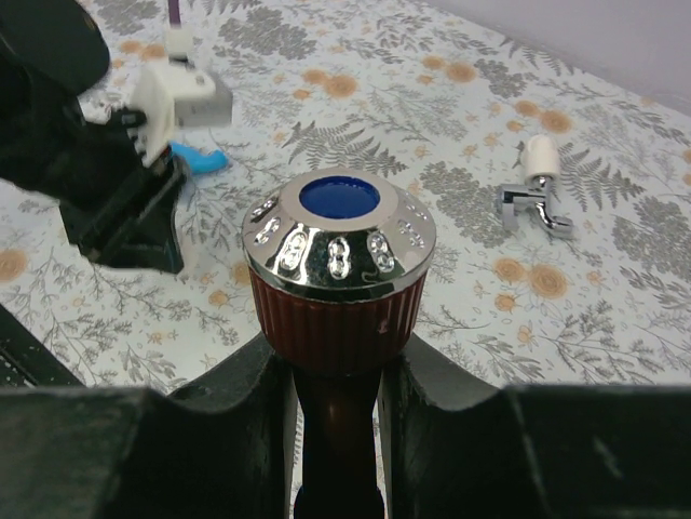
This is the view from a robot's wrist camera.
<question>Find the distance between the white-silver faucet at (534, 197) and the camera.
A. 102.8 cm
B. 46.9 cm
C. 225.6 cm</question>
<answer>B</answer>
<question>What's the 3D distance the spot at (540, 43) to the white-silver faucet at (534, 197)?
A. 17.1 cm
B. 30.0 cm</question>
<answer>B</answer>
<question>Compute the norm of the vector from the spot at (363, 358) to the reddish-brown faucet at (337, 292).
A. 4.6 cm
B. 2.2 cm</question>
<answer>B</answer>
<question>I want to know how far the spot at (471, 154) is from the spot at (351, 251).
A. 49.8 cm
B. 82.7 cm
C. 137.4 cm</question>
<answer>A</answer>
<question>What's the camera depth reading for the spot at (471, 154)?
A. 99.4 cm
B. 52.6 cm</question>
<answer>B</answer>
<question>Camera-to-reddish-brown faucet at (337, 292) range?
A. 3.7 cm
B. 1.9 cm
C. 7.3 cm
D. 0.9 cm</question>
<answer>C</answer>
